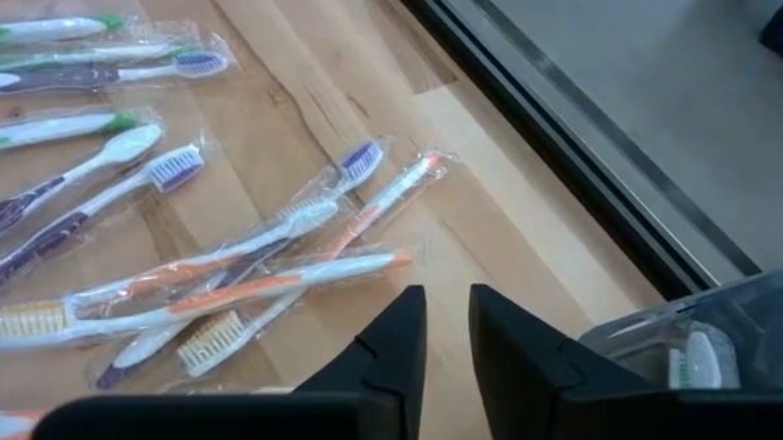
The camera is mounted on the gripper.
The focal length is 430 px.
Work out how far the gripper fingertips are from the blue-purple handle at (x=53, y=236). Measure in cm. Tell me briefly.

Around 21.7cm to the blue-purple handle at (x=53, y=236).

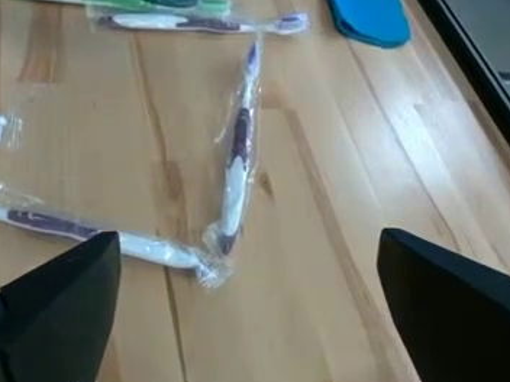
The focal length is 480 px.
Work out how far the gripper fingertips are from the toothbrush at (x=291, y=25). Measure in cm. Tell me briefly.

Around 35.4cm to the toothbrush at (x=291, y=25).

